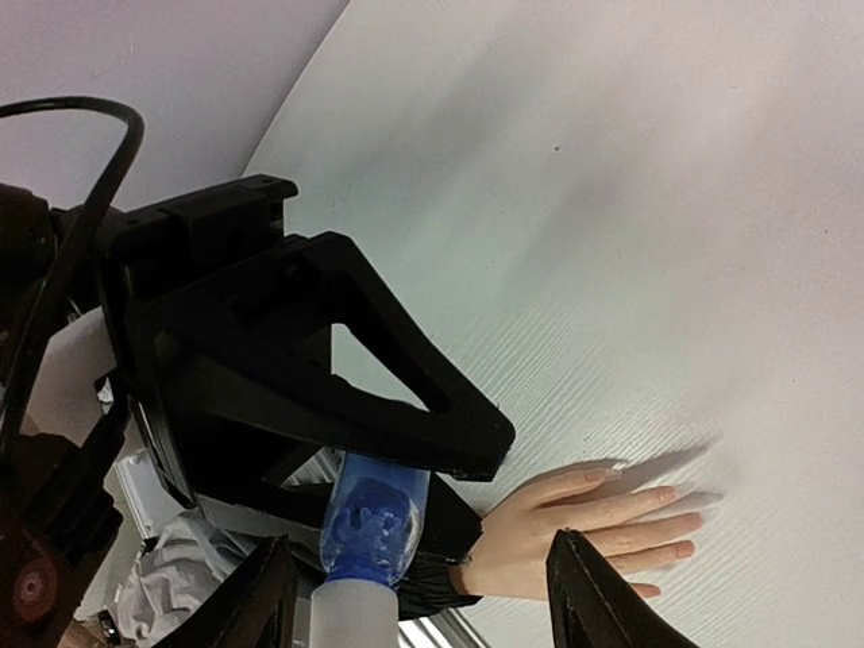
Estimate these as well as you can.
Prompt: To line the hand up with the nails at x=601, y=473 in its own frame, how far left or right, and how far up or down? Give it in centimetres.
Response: 12.2 centimetres right, then 12.7 centimetres down

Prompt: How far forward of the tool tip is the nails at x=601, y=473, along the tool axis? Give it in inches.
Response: 5.9 inches

